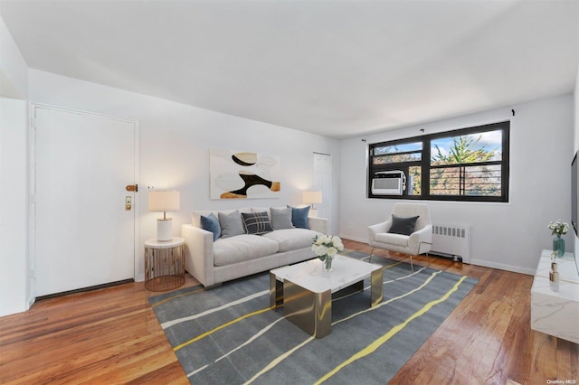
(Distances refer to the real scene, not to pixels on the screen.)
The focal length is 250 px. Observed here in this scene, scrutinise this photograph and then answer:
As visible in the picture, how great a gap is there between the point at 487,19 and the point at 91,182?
4.00 meters

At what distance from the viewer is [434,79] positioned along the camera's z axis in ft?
8.82

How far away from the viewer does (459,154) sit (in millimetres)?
4195

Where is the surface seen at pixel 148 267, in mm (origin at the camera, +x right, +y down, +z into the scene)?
(-1780, 956, 3143)

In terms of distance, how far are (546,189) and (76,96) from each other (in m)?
5.94

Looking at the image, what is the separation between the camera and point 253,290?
2.85 m

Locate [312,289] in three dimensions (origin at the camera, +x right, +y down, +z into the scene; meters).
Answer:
(0.19, 0.79, 2.03)

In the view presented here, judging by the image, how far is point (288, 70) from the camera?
2.53 metres

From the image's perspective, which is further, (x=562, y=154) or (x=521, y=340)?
(x=562, y=154)

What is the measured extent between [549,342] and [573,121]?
9.07ft

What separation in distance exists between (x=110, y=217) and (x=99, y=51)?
1798 mm

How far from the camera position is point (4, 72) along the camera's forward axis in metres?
1.89

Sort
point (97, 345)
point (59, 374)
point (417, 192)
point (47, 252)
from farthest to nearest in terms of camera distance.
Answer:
1. point (417, 192)
2. point (47, 252)
3. point (97, 345)
4. point (59, 374)

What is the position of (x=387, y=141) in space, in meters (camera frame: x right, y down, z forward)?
(2.03, -1.06, 5.15)

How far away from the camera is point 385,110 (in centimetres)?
376

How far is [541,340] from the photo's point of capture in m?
1.92

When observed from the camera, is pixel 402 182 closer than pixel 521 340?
No

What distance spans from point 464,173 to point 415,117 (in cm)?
122

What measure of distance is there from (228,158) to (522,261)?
4.56 m

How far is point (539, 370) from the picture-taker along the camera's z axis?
1.61 metres

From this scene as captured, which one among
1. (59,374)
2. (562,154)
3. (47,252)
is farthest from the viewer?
(562,154)

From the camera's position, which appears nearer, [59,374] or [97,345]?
[59,374]

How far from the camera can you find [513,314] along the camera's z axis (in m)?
2.33
